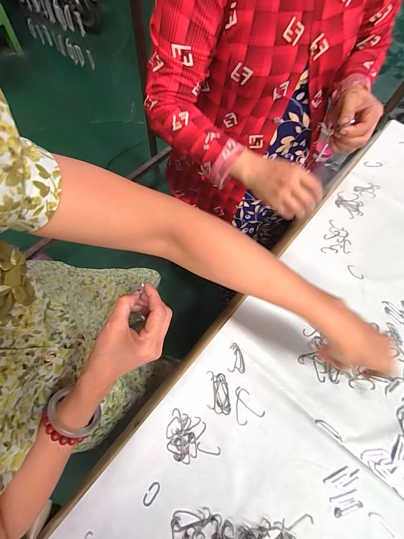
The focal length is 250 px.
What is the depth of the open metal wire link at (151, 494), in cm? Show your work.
Edges: (159, 482), (143, 505)
Real size: about 3.7 cm
Size in pixels = sqrt((159 - 143)^2 + (505 - 482)^2) = 28 px
Depth = focal length * real size / size in pixels = 250 * 3.7 / 28 = 33.0 cm
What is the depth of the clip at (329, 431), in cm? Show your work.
Edges: (314, 419), (342, 439)
Real size: about 5.1 cm
Size in pixels = sqrt((342 - 314)^2 + (439 - 419)^2) = 34 px
Depth = focal length * real size / size in pixels = 250 * 5.1 / 34 = 37.5 cm
